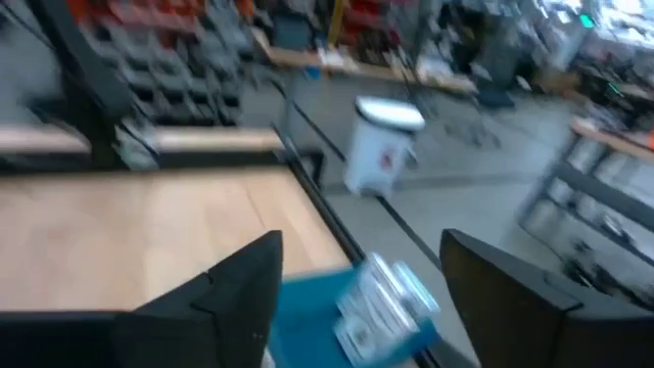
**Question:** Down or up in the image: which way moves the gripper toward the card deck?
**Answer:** down

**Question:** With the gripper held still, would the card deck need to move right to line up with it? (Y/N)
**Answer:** N.

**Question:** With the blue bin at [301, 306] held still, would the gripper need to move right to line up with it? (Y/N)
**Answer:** N.

